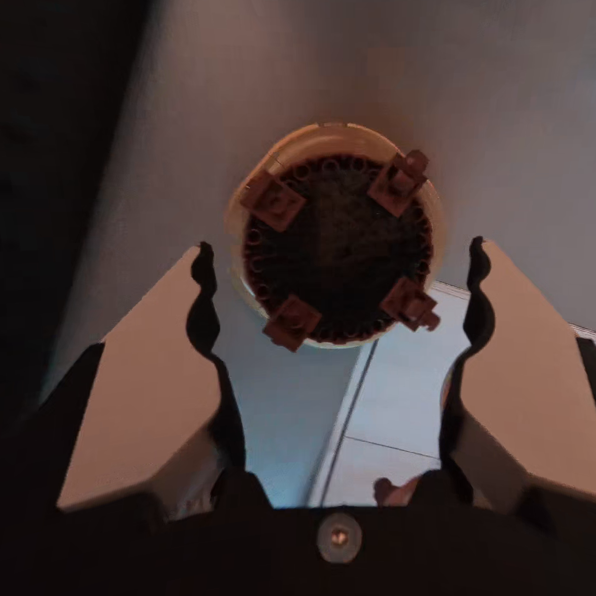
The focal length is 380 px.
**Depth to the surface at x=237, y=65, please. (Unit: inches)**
About 6.8 inches.

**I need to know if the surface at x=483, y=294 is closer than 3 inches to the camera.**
No.

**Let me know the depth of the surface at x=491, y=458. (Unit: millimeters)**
Approximately 64 millimeters.

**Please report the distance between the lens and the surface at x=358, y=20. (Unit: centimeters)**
Its depth is about 16.8 centimeters.

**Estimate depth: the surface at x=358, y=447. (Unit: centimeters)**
The surface at x=358, y=447 sits about 22.2 centimeters away.

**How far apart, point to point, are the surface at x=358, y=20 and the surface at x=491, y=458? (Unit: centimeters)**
About 19.0 centimeters.

